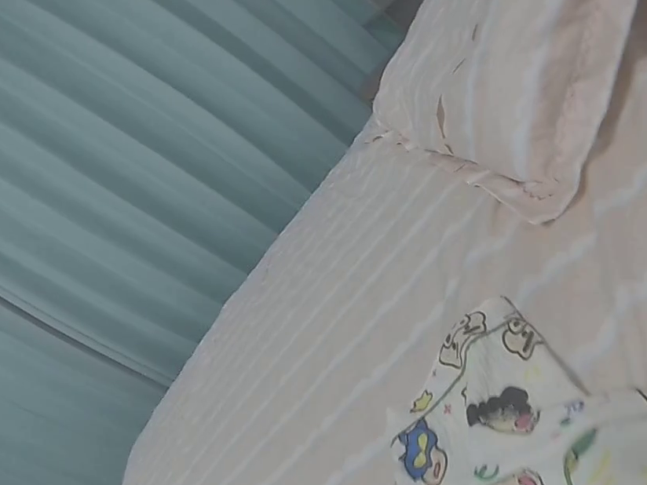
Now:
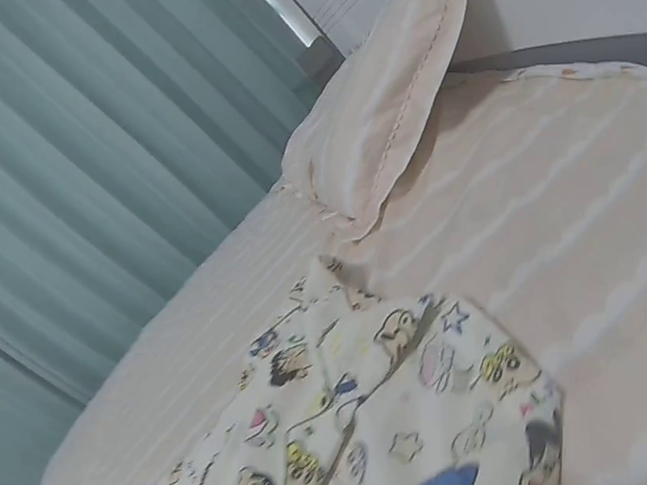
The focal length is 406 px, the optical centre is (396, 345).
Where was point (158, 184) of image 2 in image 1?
[222, 145]
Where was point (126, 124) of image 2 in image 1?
[178, 83]
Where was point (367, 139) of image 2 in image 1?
[546, 66]
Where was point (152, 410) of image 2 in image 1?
[249, 429]
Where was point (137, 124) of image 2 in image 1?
[191, 81]
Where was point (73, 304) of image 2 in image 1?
[142, 284]
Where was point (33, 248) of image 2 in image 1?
[92, 230]
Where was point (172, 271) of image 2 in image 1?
[246, 239]
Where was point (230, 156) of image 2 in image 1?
[300, 107]
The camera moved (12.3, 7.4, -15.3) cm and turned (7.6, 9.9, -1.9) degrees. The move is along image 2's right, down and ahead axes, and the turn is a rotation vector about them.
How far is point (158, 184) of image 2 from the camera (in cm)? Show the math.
Same point in image 1: (222, 145)
Lens distortion: too large to triangulate
Estimated depth ≈ 133.4 cm
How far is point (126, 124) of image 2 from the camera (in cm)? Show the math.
Same point in image 1: (178, 83)
Lens distortion: too large to triangulate
Estimated depth ≈ 119.2 cm
